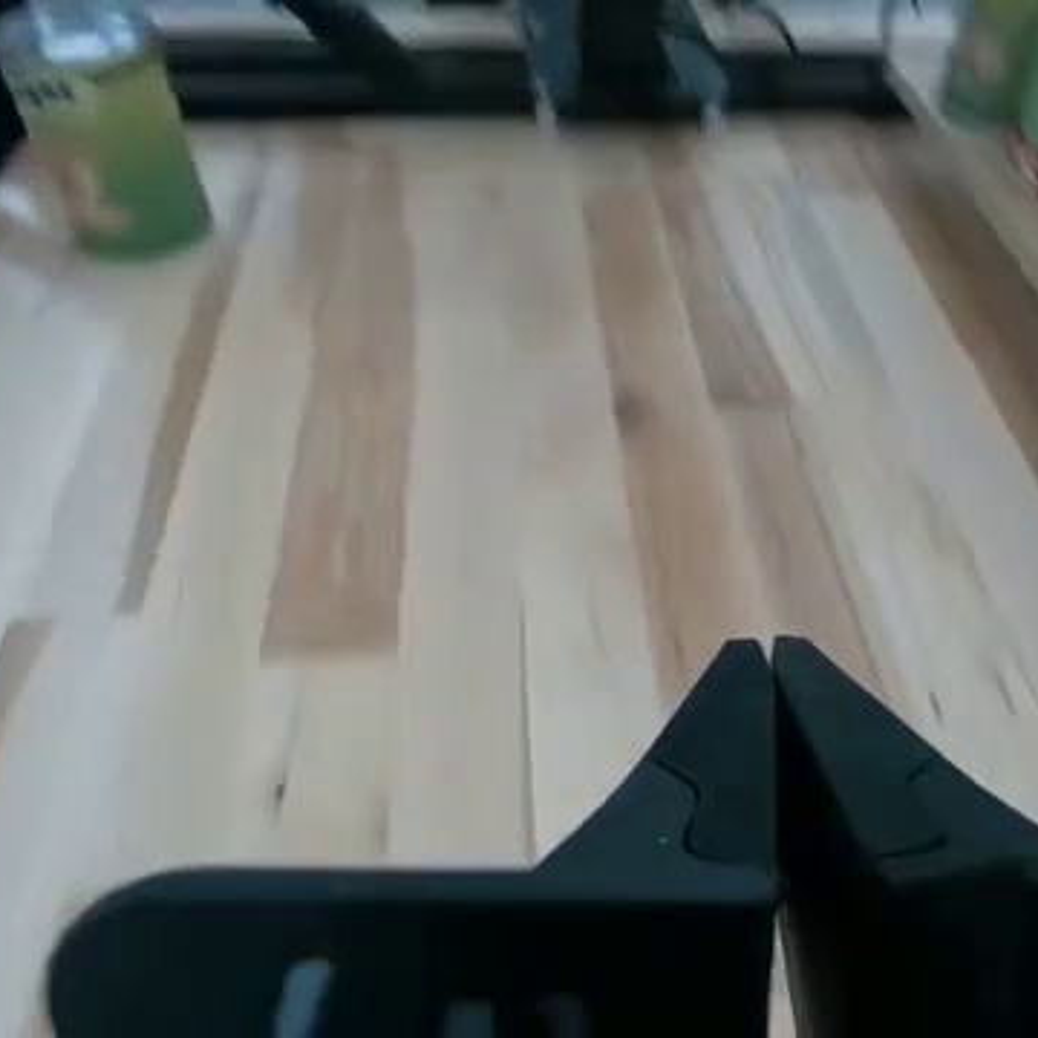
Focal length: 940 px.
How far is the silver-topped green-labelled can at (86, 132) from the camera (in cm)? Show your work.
Actual size ≈ 6.7 cm
Edge pixels: (36, 152), (173, 99)
Apparent size = √((173 − 36)² + (152 − 99)²) = 147 px
Distance = focal length × actual size ÷ apparent size = 940 × 6.7 ÷ 147 = 42.8 cm
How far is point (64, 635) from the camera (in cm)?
32.4
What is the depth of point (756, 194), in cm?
55.4
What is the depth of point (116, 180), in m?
0.44
